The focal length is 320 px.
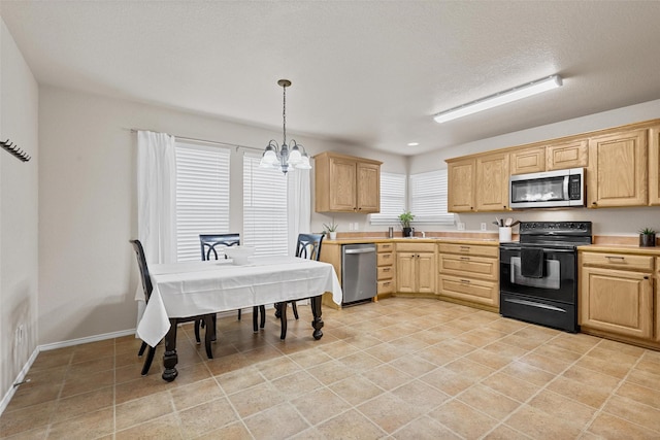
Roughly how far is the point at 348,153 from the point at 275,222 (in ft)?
5.95

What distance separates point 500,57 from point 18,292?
4.22 metres

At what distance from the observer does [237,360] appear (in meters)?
2.81

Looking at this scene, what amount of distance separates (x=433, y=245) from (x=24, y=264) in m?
4.74

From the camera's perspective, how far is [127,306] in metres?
3.50

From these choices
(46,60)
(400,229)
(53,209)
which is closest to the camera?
(46,60)

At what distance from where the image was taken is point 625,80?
2986mm

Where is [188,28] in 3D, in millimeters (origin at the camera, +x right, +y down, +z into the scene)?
(-980, -1326, 2211)

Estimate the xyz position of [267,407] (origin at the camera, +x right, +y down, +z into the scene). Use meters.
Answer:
(-0.41, 1.22, 2.08)

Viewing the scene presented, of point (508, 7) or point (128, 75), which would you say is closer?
point (508, 7)

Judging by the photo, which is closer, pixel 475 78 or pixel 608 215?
pixel 475 78

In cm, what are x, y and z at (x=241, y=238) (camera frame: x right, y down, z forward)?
(-119, 25, 432)

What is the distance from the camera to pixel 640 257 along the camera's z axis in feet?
10.0

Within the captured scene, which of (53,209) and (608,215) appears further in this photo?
(608,215)

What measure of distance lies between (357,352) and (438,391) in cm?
85

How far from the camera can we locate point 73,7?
202 cm

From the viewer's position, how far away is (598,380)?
2414 mm

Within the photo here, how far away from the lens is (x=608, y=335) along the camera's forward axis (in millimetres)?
3295

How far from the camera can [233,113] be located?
3.90m

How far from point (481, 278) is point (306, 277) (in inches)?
105

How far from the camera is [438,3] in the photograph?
1964mm

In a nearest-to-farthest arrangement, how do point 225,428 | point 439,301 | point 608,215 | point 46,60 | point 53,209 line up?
1. point 225,428
2. point 46,60
3. point 53,209
4. point 608,215
5. point 439,301

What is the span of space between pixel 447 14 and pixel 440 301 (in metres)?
3.96
